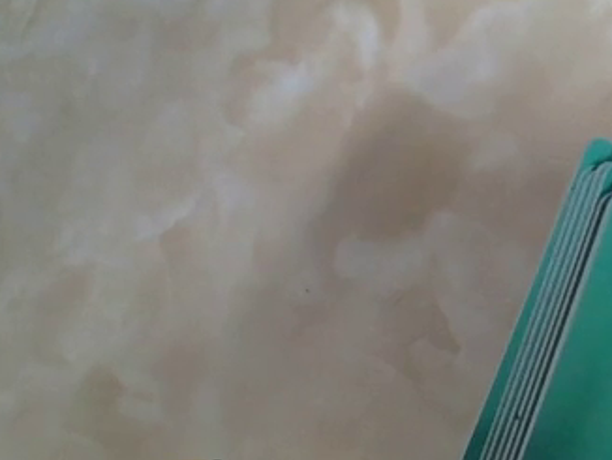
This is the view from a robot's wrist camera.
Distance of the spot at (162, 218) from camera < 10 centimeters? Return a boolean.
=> false
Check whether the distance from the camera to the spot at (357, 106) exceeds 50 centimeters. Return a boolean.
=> false
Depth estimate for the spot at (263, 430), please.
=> 19.9 centimeters
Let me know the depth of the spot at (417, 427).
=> 18.1 centimeters
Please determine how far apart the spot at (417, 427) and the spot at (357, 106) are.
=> 8.5 centimeters
